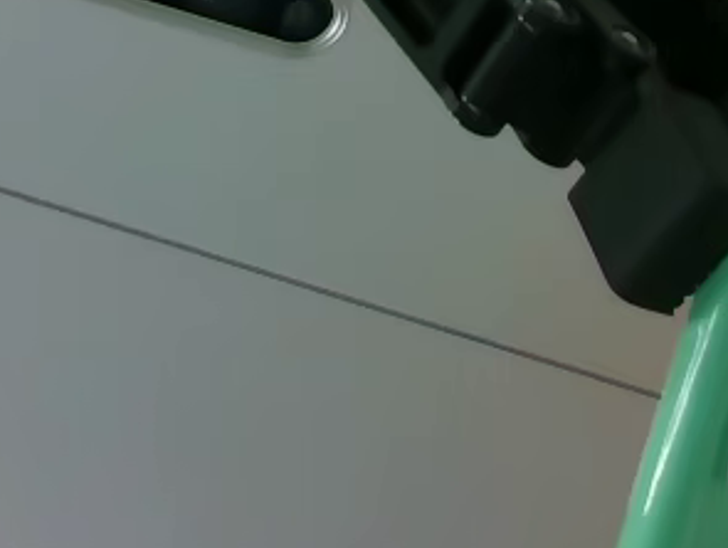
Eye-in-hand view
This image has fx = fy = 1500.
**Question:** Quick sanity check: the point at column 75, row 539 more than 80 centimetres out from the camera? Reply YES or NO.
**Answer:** NO

